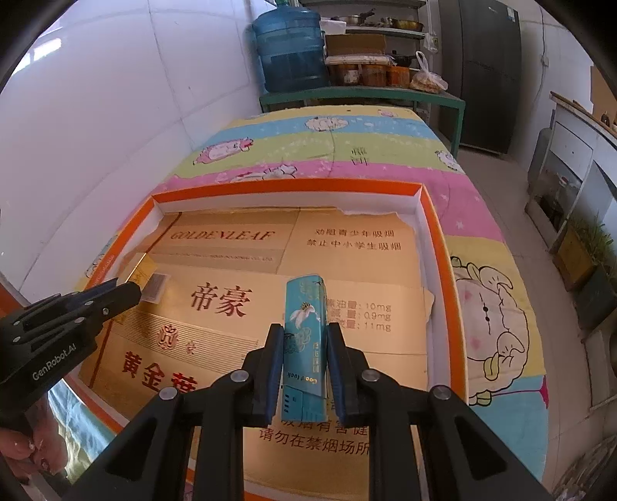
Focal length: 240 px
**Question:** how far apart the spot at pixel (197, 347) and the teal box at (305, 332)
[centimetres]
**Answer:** That's roughly 7.8 centimetres.

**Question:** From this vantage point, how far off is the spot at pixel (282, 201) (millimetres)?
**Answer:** Somewhere near 217 millimetres.

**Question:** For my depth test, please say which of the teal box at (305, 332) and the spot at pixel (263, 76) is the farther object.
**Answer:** It's the spot at pixel (263, 76).

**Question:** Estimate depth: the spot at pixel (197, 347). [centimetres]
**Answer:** About 14.0 centimetres from the camera.

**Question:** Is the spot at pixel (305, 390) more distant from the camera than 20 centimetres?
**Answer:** no

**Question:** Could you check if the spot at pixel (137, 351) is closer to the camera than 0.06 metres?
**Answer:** no

